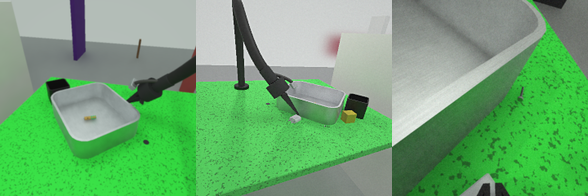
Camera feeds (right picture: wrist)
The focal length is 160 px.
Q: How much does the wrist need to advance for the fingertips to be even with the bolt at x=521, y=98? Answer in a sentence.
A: The forward distance from the fingertips along the gripper's axis to the bolt at x=521, y=98 is 0.095 m.
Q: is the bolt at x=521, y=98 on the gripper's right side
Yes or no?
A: yes
